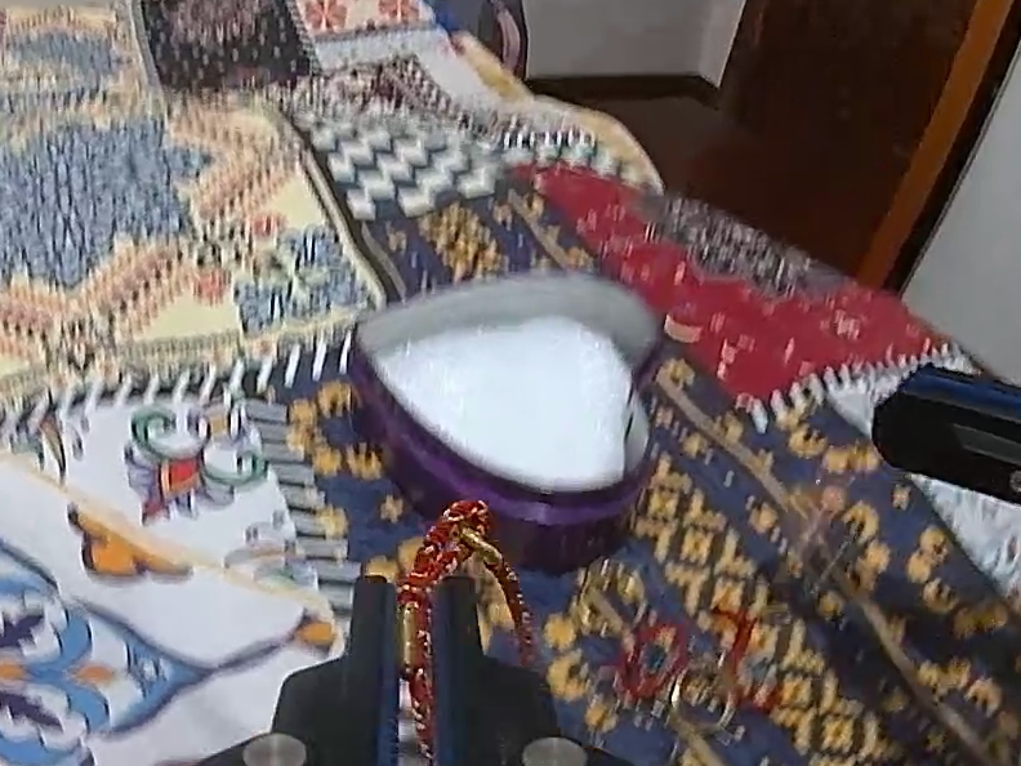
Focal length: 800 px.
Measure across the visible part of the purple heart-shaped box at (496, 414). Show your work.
Physical size ≈ 8.4 cm
Edge pixels: (358, 400), (648, 431)
Size in the image = √((648 - 358)² + (431 - 400)²) = 292 px
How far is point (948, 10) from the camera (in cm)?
130.8
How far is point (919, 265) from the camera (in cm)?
109.6
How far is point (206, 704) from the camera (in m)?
0.18
